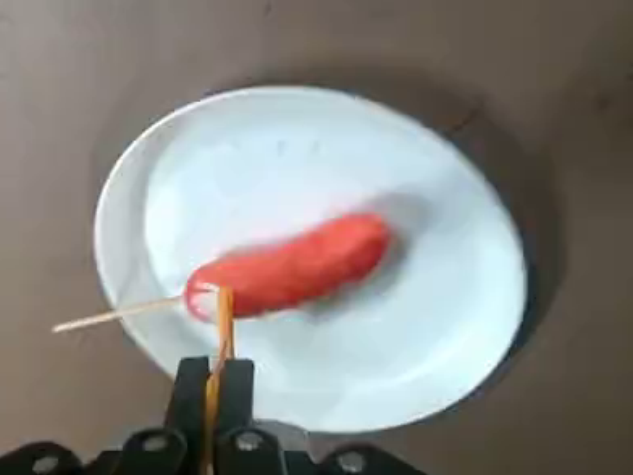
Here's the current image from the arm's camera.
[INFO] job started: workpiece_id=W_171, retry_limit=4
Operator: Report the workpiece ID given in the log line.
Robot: The workpiece ID is W_171.
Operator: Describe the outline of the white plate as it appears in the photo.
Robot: Oval
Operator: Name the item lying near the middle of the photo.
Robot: A red sausage on a stick
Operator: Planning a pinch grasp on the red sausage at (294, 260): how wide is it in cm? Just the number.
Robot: 3.0
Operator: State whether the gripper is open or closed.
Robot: The gripper is closed around a thin orange-brown stick.
